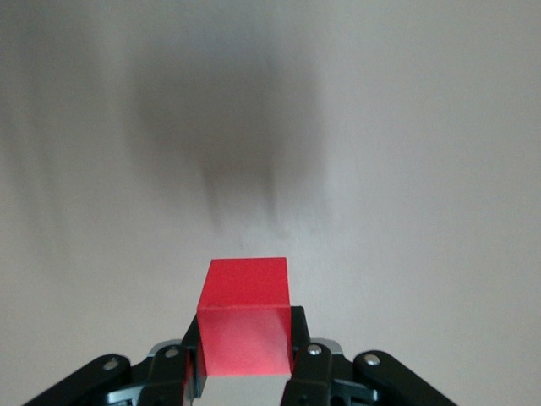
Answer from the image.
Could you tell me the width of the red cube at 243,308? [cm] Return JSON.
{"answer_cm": 3.7}
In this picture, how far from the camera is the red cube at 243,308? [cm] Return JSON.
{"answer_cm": 12.7}
